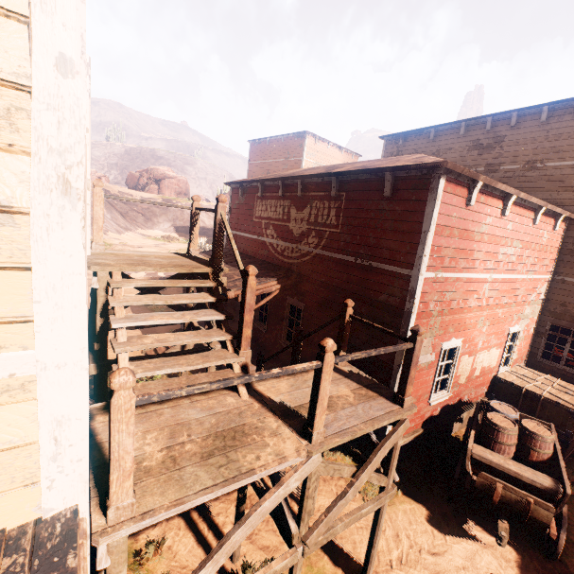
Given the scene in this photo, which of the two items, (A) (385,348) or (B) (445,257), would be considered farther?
(B) (445,257)

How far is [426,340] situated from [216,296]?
4.93 metres

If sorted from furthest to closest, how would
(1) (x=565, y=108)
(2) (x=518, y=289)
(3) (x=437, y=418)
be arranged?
(1) (x=565, y=108)
(2) (x=518, y=289)
(3) (x=437, y=418)

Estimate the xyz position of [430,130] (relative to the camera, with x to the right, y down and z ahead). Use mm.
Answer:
(7077, -7739, 14689)

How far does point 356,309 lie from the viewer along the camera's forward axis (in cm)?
752

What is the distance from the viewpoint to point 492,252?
7688 mm

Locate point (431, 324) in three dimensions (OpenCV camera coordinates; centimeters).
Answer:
(329, 85, 683)

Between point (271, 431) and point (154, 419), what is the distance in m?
1.32

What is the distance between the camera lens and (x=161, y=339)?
396cm

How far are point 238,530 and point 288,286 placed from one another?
752 cm

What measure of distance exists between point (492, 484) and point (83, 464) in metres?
6.95

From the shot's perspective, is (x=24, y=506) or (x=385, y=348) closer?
(x=24, y=506)

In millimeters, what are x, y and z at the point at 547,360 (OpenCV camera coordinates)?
(9687, 2732, 11120)

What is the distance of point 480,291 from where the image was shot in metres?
7.85

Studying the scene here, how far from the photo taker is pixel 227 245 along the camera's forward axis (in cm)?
1421

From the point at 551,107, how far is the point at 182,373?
600 inches

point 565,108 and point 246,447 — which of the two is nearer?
point 246,447

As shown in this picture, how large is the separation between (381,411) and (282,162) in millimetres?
27415

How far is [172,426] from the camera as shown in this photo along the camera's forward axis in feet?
11.0

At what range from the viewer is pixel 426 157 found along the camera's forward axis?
6700 mm

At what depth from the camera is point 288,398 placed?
163 inches

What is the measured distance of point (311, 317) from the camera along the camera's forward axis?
9.05 meters

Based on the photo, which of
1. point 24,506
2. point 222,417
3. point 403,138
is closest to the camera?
point 24,506
